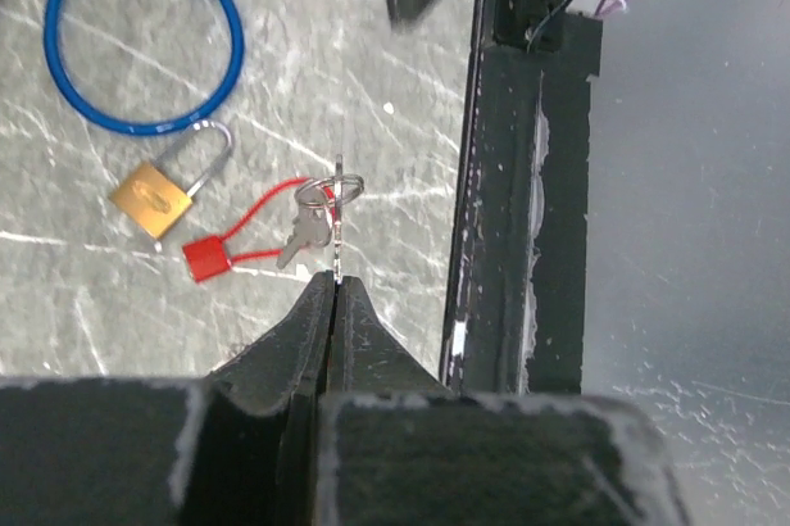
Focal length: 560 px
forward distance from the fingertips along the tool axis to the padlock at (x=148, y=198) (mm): 231
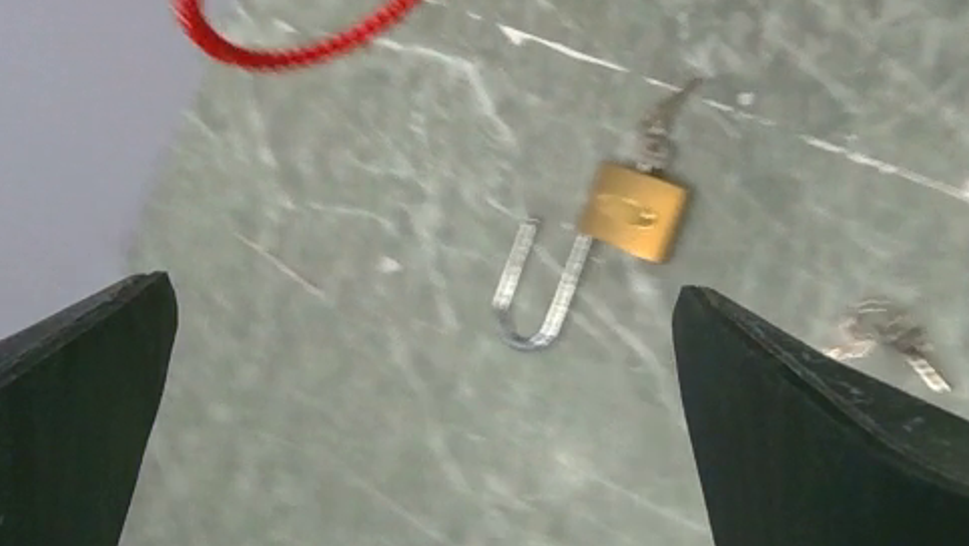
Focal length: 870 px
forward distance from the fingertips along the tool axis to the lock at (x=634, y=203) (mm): 233
